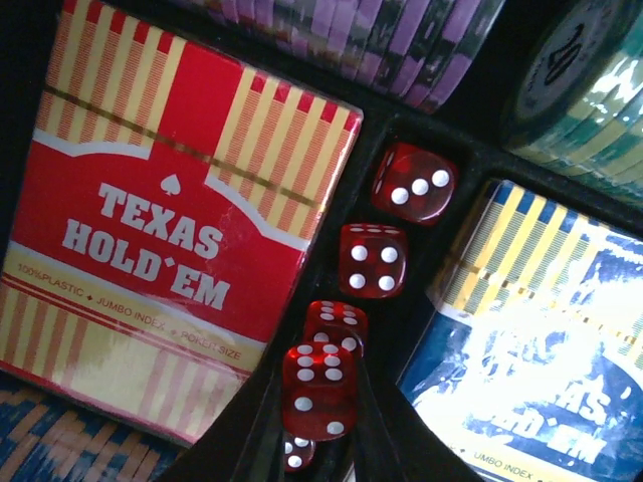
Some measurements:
Would turning the camera to the left make the blue card box at column 521, row 340 drift toward the edge of the frame? Answer in JSON. Answer: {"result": "yes"}
Suppose the right side of the image were blacked out. Would the part of the blue card box at column 521, row 340 be hidden? Answer in JSON. Answer: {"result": "yes"}
Would the part of the red card box at column 171, row 221 survive a crop that discards the left half of the image? Answer in JSON. Answer: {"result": "no"}
